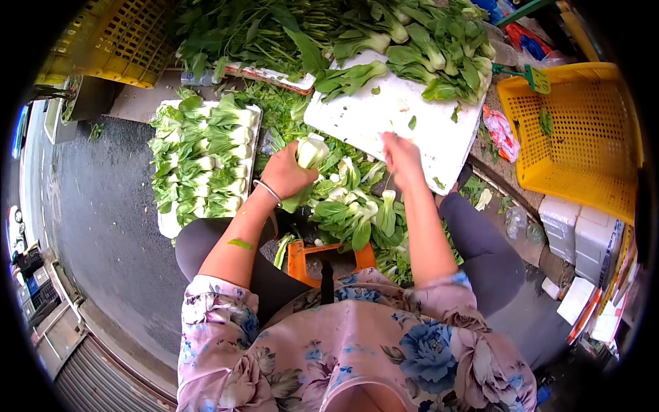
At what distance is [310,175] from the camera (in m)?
0.329

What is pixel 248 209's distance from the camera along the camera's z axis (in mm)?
286

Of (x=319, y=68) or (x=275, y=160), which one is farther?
(x=319, y=68)

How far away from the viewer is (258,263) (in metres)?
0.444

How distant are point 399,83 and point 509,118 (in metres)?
0.474

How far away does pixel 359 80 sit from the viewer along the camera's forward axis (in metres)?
0.384

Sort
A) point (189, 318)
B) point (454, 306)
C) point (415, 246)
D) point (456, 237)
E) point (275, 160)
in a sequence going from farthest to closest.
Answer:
point (456, 237), point (415, 246), point (275, 160), point (454, 306), point (189, 318)

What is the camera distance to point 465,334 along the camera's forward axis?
15.4 centimetres

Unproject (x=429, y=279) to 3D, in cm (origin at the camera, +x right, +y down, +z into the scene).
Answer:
(17.2, 11.1, 32.8)

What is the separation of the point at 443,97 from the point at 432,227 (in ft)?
1.166

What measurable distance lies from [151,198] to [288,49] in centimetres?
84.9

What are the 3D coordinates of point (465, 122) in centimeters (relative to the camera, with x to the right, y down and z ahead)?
(38.9, -27.0, 47.5)

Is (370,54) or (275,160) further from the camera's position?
(370,54)

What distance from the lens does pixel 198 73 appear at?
463mm

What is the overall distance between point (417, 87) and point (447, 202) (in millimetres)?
350

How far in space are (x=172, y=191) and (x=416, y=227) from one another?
2.412 ft

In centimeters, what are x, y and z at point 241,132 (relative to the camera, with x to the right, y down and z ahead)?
(-24.9, -23.2, 52.2)

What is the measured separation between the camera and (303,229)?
0.778m

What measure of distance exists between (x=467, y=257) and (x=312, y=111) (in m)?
0.504

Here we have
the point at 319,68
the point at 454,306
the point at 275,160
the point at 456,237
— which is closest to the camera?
the point at 454,306

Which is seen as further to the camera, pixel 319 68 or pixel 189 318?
pixel 319 68

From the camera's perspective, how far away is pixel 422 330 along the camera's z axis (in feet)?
0.728

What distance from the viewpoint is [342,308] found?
298mm
